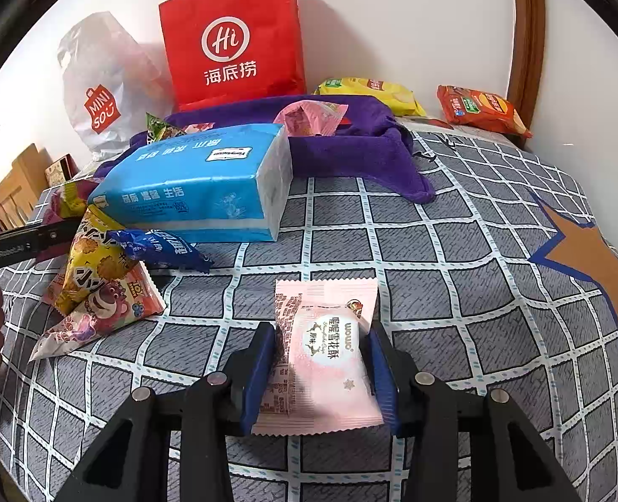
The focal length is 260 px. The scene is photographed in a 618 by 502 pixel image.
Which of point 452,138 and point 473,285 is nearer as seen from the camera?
point 473,285

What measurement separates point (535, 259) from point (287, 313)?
7.12 inches

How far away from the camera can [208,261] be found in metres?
0.16

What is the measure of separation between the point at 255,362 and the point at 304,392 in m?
0.02

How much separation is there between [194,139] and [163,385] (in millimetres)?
169

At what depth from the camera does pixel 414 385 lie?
6.7 centimetres

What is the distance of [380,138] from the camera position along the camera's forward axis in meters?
0.20

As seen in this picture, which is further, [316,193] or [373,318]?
[316,193]

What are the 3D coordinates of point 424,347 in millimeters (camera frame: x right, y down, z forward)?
(55, 46, 110)

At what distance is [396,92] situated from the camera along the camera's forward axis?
0.37 meters

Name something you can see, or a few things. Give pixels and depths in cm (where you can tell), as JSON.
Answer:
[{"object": "bedspread", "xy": [440, 272], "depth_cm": 14.2}, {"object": "pale pink pastry packet", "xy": [326, 355], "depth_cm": 9.6}, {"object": "blue tissue pack", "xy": [195, 187], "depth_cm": 13.8}, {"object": "yellow packet", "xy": [89, 268]}]

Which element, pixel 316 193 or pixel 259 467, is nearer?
pixel 259 467

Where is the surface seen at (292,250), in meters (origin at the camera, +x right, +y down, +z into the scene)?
(-0.010, 0.000, 0.165)

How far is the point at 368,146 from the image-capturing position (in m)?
0.20

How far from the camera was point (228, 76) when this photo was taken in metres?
0.35

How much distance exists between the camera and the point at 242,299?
14.1cm

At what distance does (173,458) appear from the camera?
7.8cm
